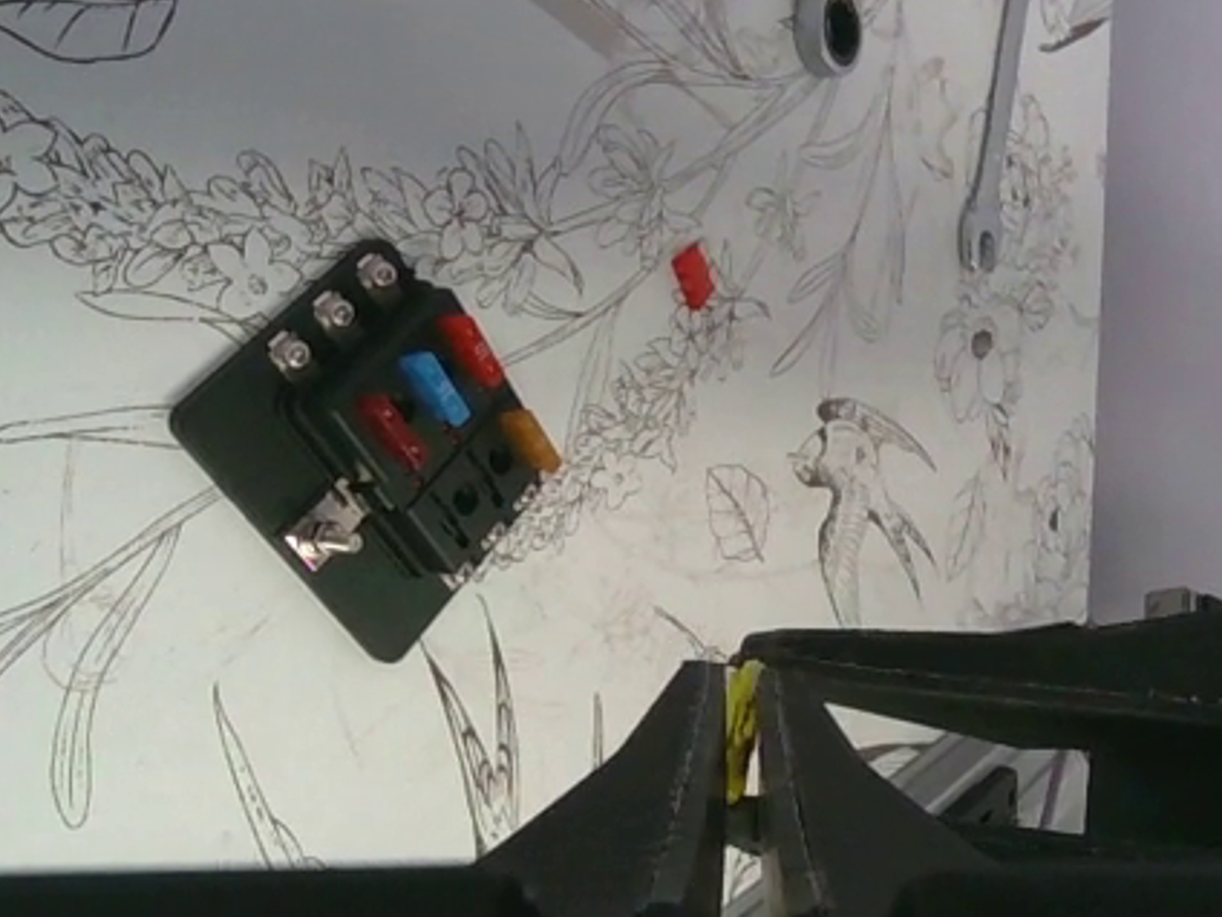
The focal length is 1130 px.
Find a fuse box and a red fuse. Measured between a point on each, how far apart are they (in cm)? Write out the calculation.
Fuse box: pixel (364, 431), depth ≈ 25.8 cm
Red fuse: pixel (474, 359), depth ≈ 27.1 cm
Difference across the image ≈ 2.9 cm
Depth difference = 27.1 − 25.8 = 1.3 cm
Straight-line distance = √(difference across the image² + depth difference²) = √(2.9² + 1.3²) = 3.2 cm
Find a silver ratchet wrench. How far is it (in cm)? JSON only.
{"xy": [825, 21], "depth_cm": 40.2}
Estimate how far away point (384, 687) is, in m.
0.296
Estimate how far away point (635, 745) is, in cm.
11.1
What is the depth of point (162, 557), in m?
0.245
